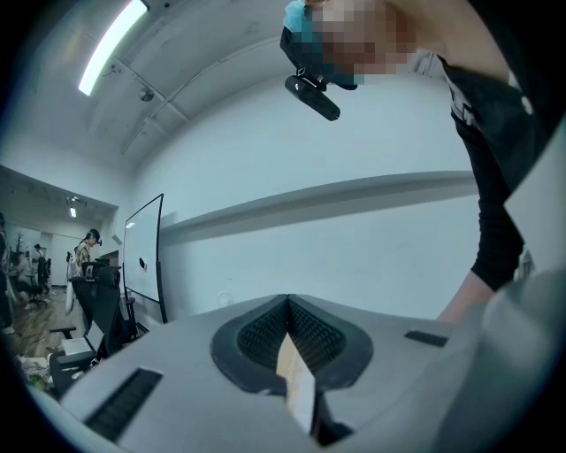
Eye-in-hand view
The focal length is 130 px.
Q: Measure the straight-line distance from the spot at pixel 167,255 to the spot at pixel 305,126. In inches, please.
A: 73.9 inches.
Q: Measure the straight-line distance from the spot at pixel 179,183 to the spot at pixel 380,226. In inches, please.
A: 69.0 inches.
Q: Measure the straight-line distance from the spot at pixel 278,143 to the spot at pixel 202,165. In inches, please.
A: 28.7 inches.
